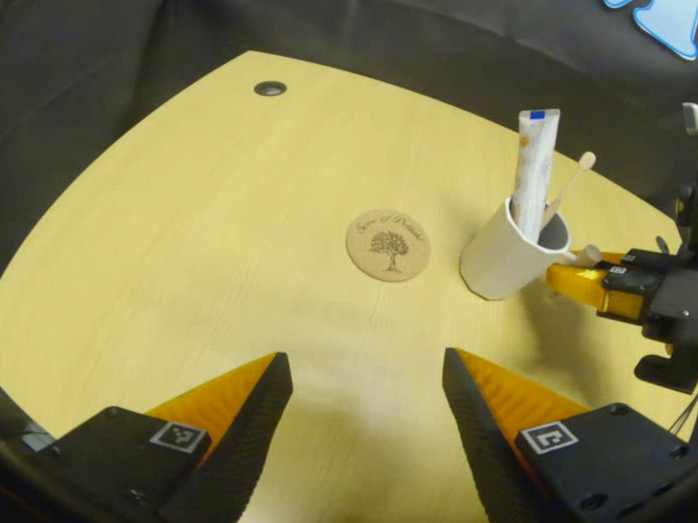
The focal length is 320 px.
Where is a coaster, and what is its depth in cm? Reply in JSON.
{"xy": [385, 241], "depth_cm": 35.5}
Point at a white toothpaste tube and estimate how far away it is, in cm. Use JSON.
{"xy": [536, 121], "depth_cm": 22.5}
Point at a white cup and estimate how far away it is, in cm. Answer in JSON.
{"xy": [505, 261], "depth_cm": 28.6}
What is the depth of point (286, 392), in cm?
12.4
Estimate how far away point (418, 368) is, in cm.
27.9
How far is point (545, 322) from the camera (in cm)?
32.5
